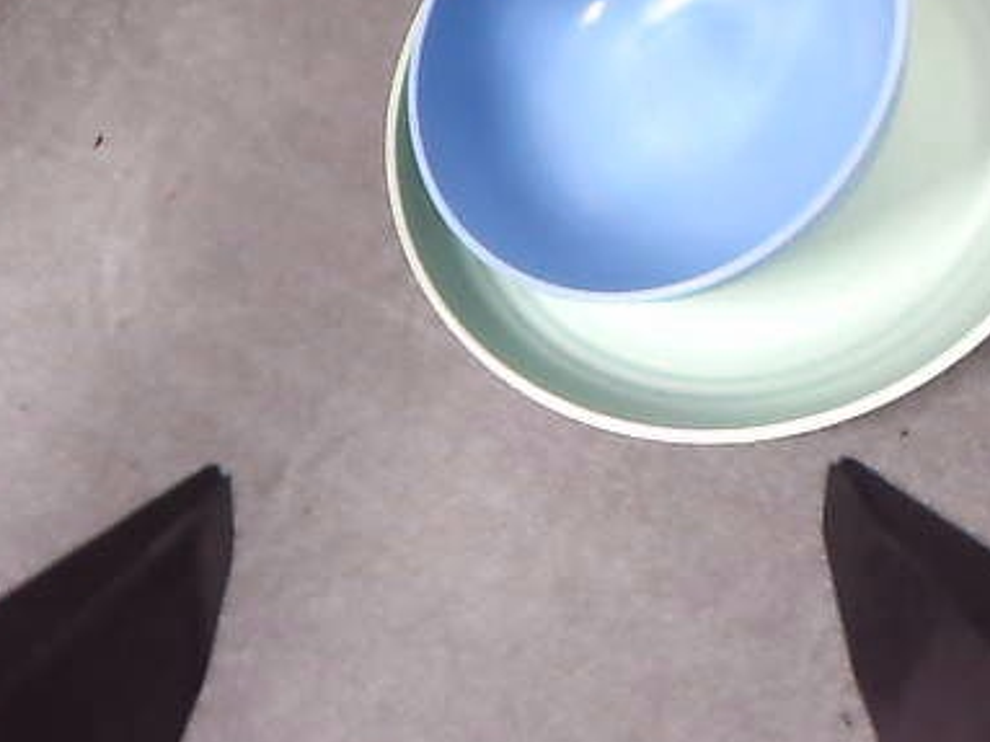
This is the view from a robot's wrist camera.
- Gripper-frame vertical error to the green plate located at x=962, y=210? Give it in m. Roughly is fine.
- Down by 0.04m
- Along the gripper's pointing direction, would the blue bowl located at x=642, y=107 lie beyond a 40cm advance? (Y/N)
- N
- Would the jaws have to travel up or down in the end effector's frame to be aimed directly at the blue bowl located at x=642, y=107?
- Down
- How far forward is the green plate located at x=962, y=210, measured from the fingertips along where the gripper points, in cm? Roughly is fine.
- Around 19cm
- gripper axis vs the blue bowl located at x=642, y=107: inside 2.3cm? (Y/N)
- N
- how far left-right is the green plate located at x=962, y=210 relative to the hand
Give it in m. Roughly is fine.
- Right by 0.12m
